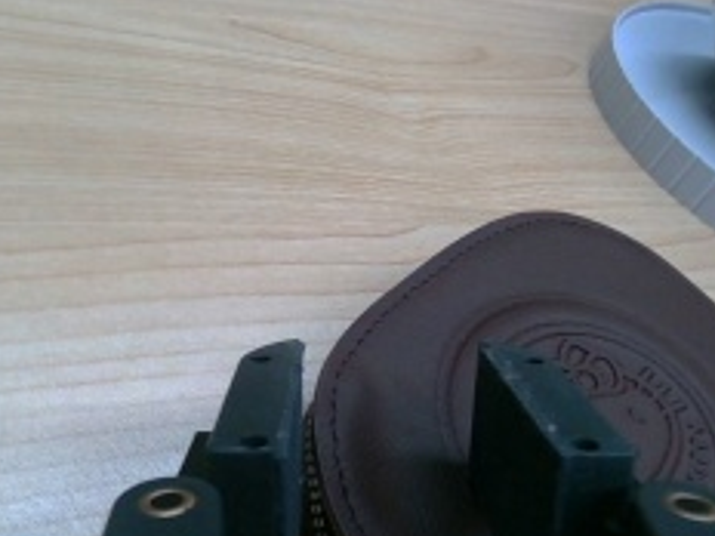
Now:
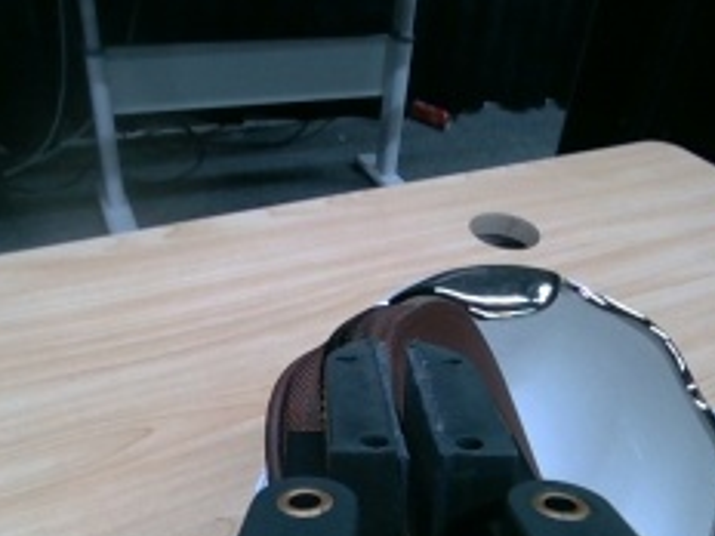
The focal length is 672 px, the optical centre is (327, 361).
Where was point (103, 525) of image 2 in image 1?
[448, 22]
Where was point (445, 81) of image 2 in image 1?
out of view
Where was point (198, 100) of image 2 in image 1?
out of view
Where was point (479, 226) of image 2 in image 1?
out of view
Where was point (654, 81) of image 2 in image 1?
out of view
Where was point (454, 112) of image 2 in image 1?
out of view
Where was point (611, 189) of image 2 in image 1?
out of view
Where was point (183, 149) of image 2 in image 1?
out of view
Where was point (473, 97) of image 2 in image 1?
out of view
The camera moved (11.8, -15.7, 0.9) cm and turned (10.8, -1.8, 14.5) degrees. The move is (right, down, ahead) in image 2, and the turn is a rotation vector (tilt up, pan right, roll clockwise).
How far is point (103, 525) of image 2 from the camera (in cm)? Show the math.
In image 1: (448, 22)
Lens distortion: small
With the camera's turn undone = (448, 22) rotated by (-10.8, 1.8, -14.5) degrees = (392, 146)
Shift in y = 146 - 525 = -379 px
Pixels from centre = 146 - 361 = -215 px
Depth = (focal length * move down - pixels from centre * move ahead) / shift = (672 * (-15.7) - (-215) * 0.9) / (-379) = (-10550.4 - (-193.5)) / (-379) = -10356.9 / (-379) = 27.3 cm
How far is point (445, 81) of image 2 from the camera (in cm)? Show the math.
In image 1: out of view, so can't triangulate
Estimated depth ≈ 226.6 cm
